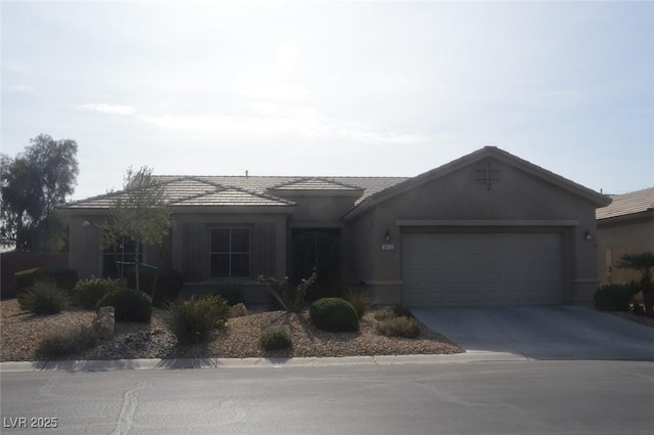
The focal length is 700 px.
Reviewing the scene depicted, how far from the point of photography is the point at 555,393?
10.2 metres

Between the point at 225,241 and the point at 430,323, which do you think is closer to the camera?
the point at 430,323

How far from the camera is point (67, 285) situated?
68.9 ft

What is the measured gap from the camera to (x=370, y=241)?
67.5 feet

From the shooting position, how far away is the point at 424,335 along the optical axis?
16281 millimetres

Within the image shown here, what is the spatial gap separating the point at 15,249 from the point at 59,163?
5449 mm

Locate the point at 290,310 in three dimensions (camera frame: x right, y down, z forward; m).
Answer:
(-0.90, 2.31, 17.45)

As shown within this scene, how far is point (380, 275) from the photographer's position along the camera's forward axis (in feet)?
64.0

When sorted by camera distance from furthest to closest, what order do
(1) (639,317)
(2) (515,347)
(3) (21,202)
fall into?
1. (3) (21,202)
2. (1) (639,317)
3. (2) (515,347)

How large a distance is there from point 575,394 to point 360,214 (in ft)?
40.8

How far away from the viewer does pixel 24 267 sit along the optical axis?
3033cm

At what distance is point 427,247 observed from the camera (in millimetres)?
20281

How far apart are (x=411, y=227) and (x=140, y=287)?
8.00 m

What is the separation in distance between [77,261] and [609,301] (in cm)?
1588

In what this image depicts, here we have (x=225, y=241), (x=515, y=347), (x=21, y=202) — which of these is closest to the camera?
(x=515, y=347)

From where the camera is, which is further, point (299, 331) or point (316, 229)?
point (316, 229)

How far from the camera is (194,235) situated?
21.8m

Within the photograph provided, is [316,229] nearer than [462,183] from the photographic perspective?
No

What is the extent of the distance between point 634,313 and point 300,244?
1108 cm

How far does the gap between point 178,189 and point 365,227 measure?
6.92 metres

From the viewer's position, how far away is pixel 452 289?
66.0 ft

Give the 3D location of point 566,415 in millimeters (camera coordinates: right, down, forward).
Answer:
(2986, 2458, 8766)

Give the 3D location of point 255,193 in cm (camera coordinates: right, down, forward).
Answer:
(-239, -79, 2366)
